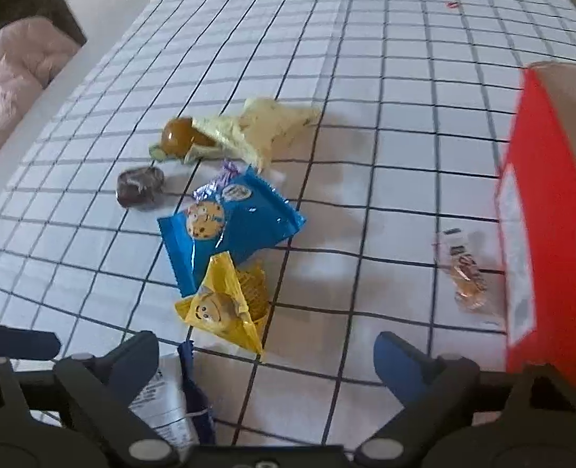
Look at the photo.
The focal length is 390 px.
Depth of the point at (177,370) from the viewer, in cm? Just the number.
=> 20.9
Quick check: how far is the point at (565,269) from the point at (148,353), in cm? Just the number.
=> 15.6
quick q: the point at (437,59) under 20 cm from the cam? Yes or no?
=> No.
